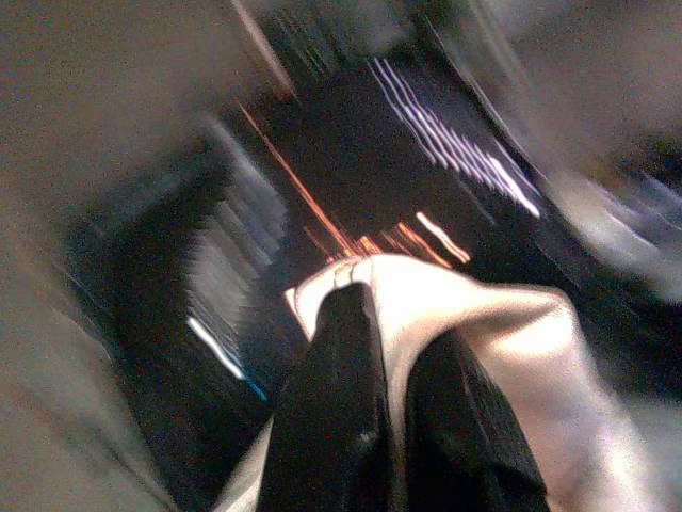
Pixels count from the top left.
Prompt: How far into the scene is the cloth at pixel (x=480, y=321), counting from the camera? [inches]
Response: about 3.1 inches

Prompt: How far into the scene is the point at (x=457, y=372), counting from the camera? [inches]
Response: about 2.6 inches

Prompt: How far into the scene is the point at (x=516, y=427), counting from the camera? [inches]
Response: about 2.6 inches

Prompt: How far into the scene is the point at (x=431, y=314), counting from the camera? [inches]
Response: about 3.0 inches

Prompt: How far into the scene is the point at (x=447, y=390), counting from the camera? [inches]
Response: about 2.5 inches

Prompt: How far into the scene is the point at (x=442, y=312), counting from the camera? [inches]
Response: about 3.0 inches

